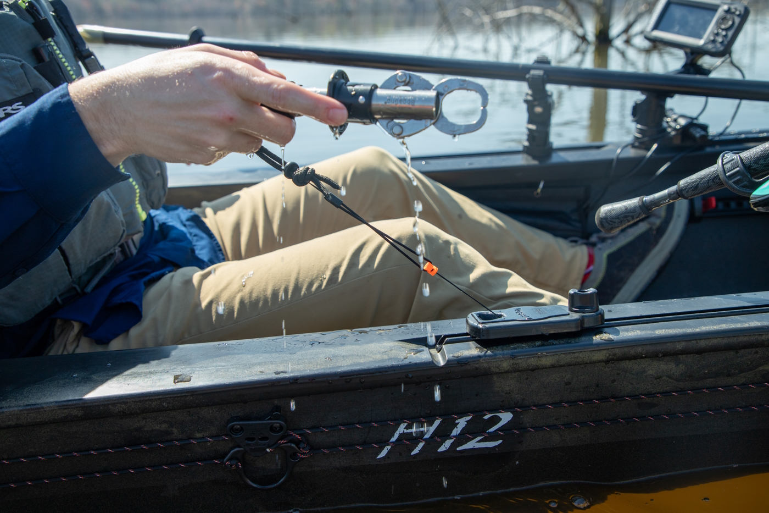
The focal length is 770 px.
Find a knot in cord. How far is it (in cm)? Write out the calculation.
Location: (307, 176)
Edge pixels: (283, 168), (340, 188)
Size in the image = sqrt((340 - 283)^2 + (188 - 168)^2) = 60 px
Real size: about 6.7 cm
Distance = focal length * real size / size in the image = 770 * 6.7 / 60 = 86.0 cm
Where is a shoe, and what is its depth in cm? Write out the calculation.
Location: (635, 254)
Edge pixels: (597, 290), (688, 203)
Size in the image = sqrt((688 - 597)^2 + (290 - 203)^2) = 126 px
Real size: about 20.2 cm
Distance = focal length * real size / size in the image = 770 * 20.2 / 126 = 123.4 cm
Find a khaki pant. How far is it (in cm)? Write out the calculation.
Location: (344, 263)
Edge pixels: (60, 321), (583, 248)
Size in the image = sqrt((583 - 60)^2 + (321 - 248)^2) = 528 px
Real size: about 64.0 cm
Distance = focal length * real size / size in the image = 770 * 64.0 / 528 = 93.3 cm
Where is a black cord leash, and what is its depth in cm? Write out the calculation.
Location: (336, 202)
Edge pixels: (262, 146), (497, 315)
Size in the image = sqrt((497 - 262)^2 + (315 - 146)^2) = 289 px
Real size: about 32.1 cm
Distance = focal length * real size / size in the image = 770 * 32.1 / 289 = 85.5 cm
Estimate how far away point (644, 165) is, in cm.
135.1
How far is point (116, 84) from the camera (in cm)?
71.2
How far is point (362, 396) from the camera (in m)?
0.786
